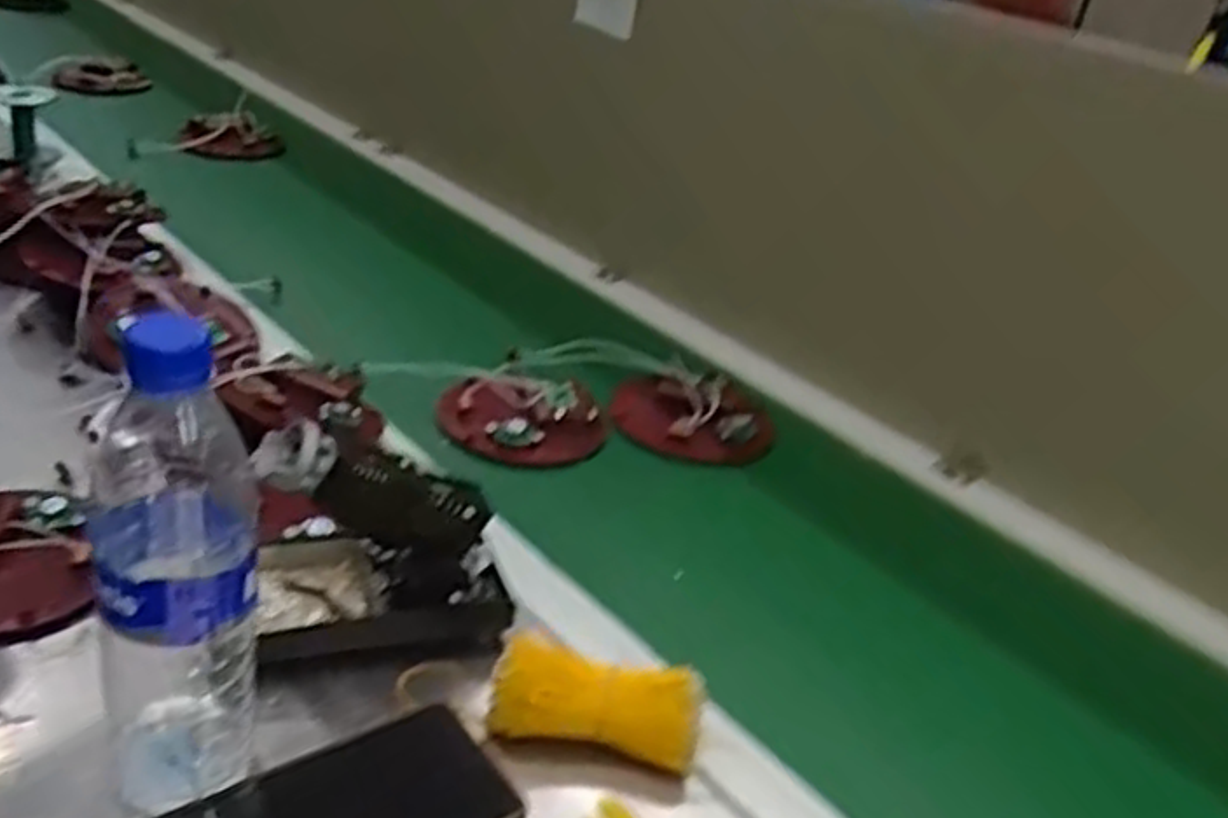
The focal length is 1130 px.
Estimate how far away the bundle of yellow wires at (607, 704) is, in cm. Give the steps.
Edge pixels: (492, 679), (700, 723)
Actual size ≈ 10.1 cm
Size in pixels = √((700 − 492)² + (723 − 679)²) = 213 px
Distance from the camera = focal length × actual size ÷ size in pixels = 1130 × 10.1 ÷ 213 = 53.6 cm
